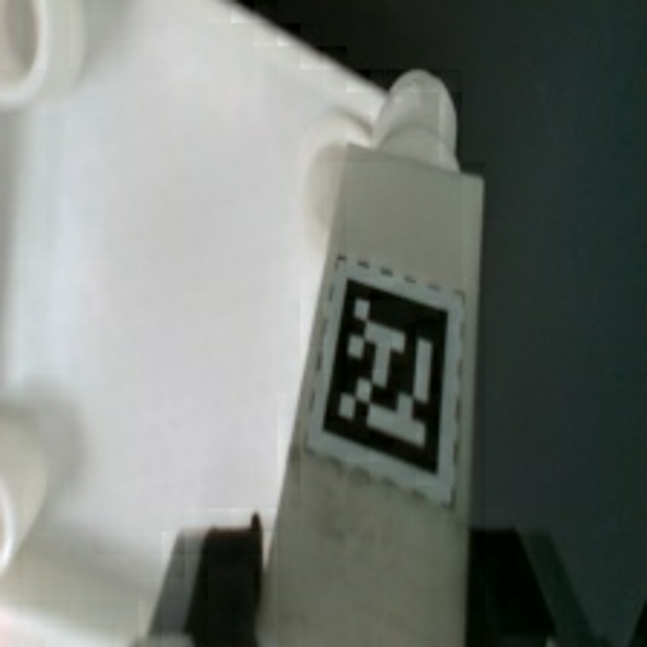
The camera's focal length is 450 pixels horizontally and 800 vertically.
Prompt: the depth at pixel (284, 267)?
Response: 0.191 meters

Prompt: Judge whether pixel (105, 218) lies more than 0.09 meters away from the camera.
Response: Yes

Prompt: How far off is pixel (192, 267) from whoever took this picture?
Response: 0.189 meters

Prompt: is the camera less than 0.4 meters away from pixel (304, 284)
Response: Yes

Prompt: For this image, determine the depth of pixel (59, 220).
Response: 0.182 meters

Prompt: Along the viewing direction, how far away is pixel (596, 408)?
Response: 0.212 meters

